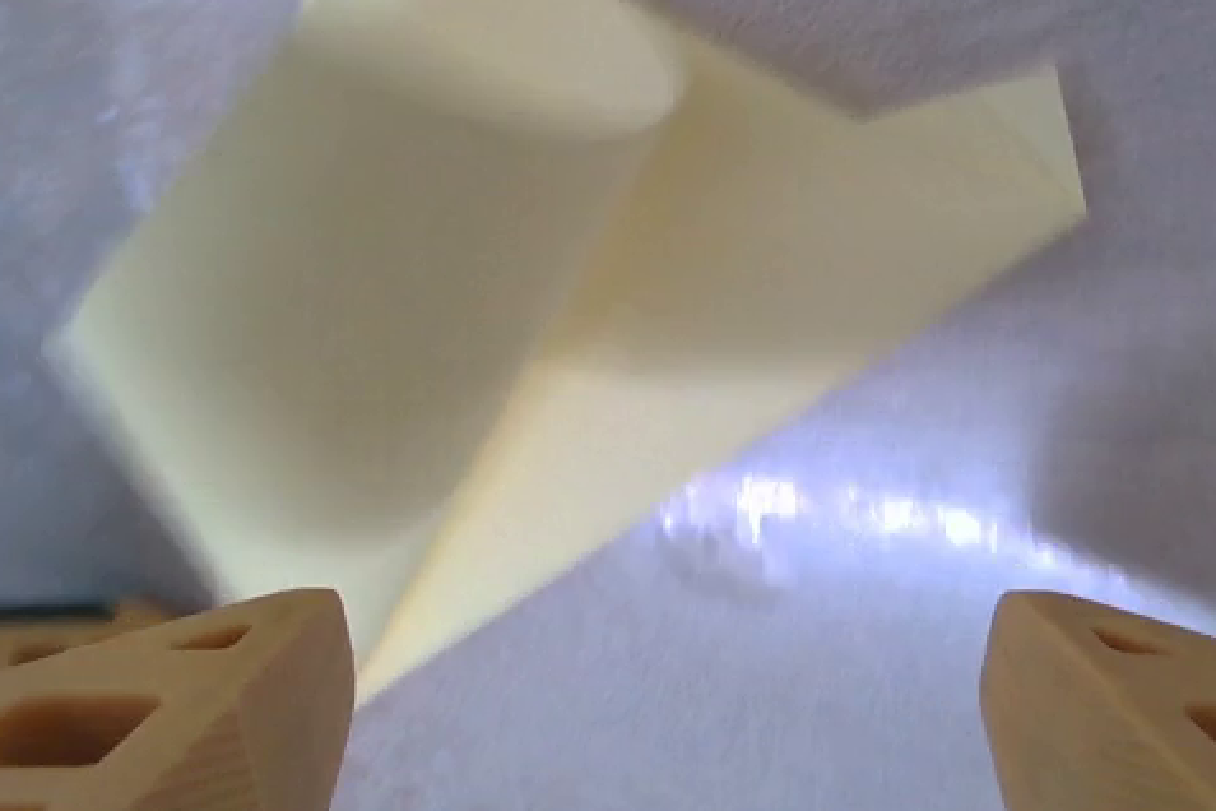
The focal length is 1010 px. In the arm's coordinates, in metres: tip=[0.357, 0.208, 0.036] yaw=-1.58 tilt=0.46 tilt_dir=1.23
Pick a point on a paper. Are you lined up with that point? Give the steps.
Paper: at (592, 279)
Spot straight below the gripper: (767, 501)
Gap right in the picture ≈ -0.021 m
Gap up in the picture ≈ 0.025 m
Picture right, in the arm's axes = (cos(yaw), sin(yaw)) = (cos(-1.58), sin(-1.58)) = (-0.009, -1.000)
Picture up, in the arm's axes = (-sin(yaw), cos(yaw)) = (1.000, -0.009)
Move = gap right · picture right + gap up · picture up = -0.021 · (-0.009, -1.000) + 0.025 · (1.000, -0.009) = (0.025, 0.021) m
Target = tip + move = (0.357, 0.208) + (0.025, 0.021) = (0.382, 0.229) m
Distance to move = √(0.025² + 0.021²) = 0.033 m
Lined up (within 0.02 m)? 0.033 ≥ 0.02, so no
